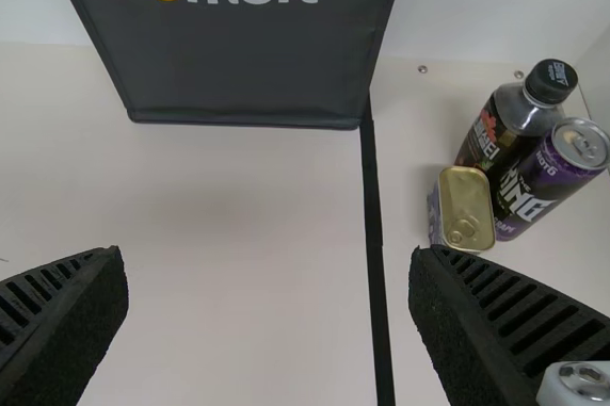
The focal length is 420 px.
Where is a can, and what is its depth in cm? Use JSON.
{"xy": [576, 151], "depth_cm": 35.4}
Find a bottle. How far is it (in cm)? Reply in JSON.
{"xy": [522, 111], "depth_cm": 39.4}
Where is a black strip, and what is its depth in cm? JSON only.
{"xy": [369, 167], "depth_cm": 51.4}
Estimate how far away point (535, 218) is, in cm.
42.7
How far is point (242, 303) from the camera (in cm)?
43.6
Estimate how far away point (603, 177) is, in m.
0.528
